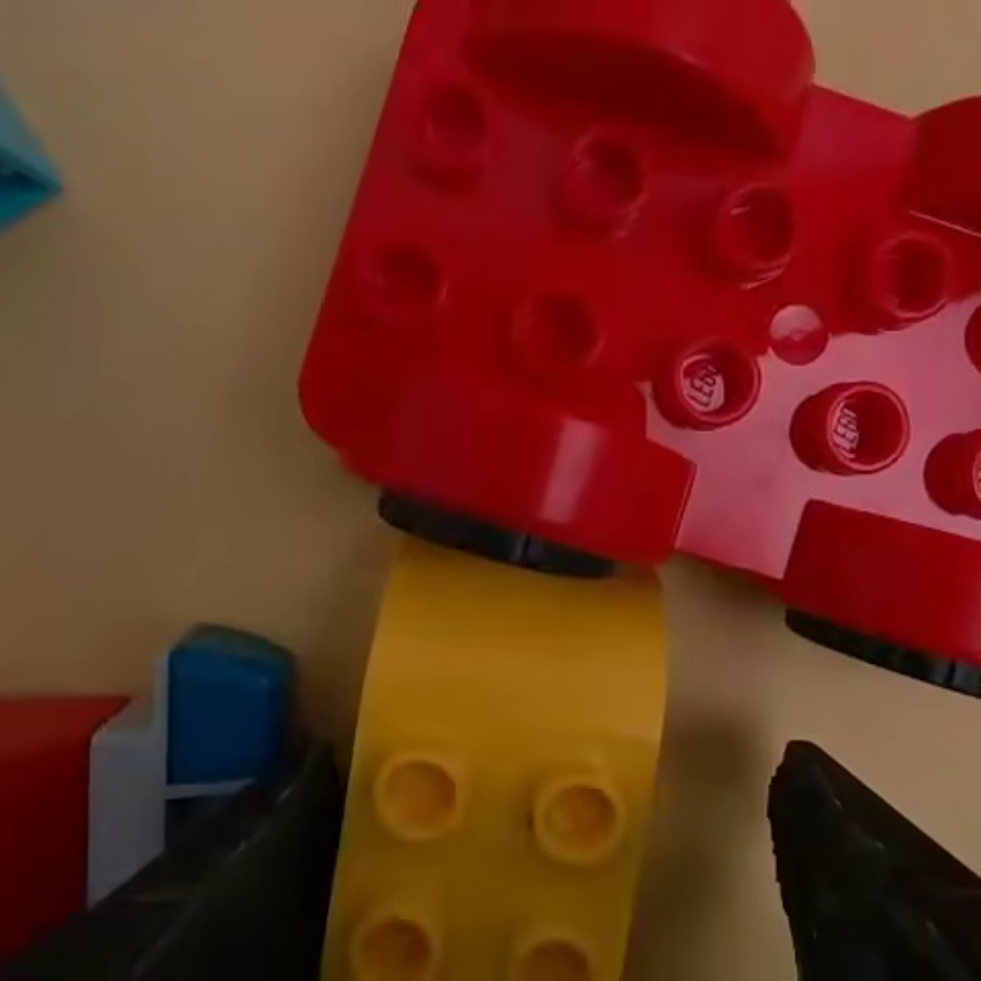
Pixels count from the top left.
Left or right of the gripper: the red car at [796, 336]? -> right
tool tip to the yellow block at [489, 787], distance please
(Unit: meters) Number only. -> 0.018
I'm the arm. In my wrist camera, how far is the red car at [796, 336] above or below where I'm pointing in meters? Number only. Positive means down. -> -0.051
